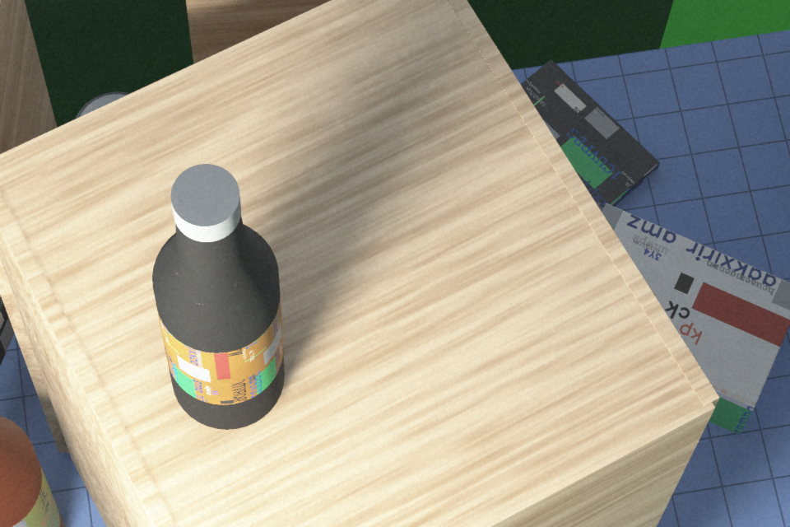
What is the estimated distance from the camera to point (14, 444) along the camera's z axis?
1.477 metres

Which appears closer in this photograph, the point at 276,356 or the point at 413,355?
the point at 276,356

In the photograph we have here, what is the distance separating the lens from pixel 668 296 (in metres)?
1.687

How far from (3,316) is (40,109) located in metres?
0.313

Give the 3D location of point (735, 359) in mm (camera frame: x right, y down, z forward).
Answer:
(259, 73, 1668)

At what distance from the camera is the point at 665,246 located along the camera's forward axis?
170.3 centimetres

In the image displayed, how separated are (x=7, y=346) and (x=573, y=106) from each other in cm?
49.9

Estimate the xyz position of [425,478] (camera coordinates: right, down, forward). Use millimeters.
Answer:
(16, 112, 1148)

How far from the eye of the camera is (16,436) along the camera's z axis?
1.487m

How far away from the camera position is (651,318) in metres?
1.186

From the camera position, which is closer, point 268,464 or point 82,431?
point 268,464

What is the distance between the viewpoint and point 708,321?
1.680 metres

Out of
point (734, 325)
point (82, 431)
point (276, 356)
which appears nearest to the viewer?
point (276, 356)

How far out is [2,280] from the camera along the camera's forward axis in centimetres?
137.1

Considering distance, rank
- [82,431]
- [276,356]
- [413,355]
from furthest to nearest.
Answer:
[82,431] > [413,355] > [276,356]

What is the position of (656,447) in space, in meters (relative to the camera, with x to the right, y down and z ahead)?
(0.140, 0.099, 1.178)

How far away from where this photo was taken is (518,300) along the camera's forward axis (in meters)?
1.188

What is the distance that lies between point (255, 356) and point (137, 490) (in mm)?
121

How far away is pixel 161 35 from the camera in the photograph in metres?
2.342

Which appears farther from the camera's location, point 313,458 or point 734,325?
point 734,325

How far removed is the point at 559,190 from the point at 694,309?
495mm

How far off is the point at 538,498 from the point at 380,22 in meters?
0.293

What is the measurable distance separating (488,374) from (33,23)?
1219 millimetres
